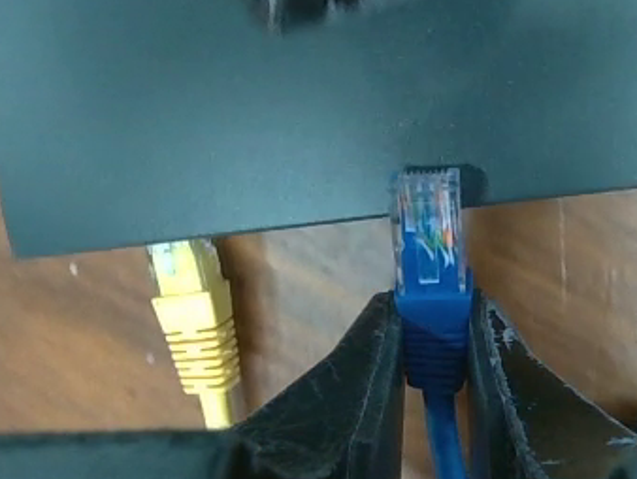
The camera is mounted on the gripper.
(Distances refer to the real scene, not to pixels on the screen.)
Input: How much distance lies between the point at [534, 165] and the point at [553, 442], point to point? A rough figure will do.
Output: 2 inches
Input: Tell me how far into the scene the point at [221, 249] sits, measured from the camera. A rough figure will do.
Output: 7 inches
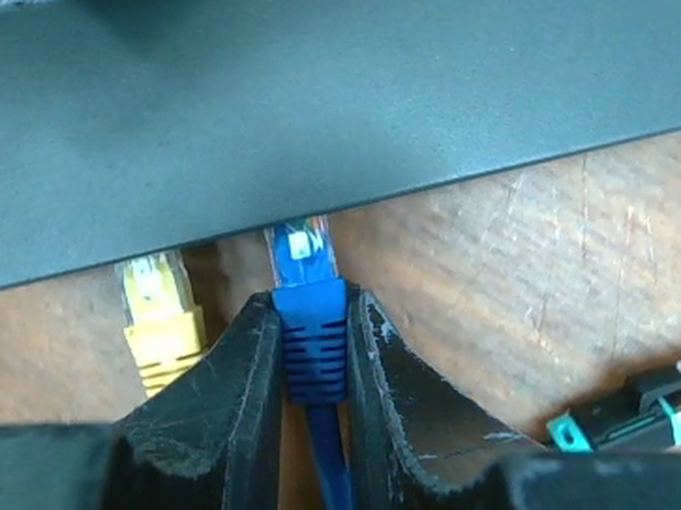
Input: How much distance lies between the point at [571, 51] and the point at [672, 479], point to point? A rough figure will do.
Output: 4 inches
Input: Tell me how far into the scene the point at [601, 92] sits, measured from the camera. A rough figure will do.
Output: 5 inches
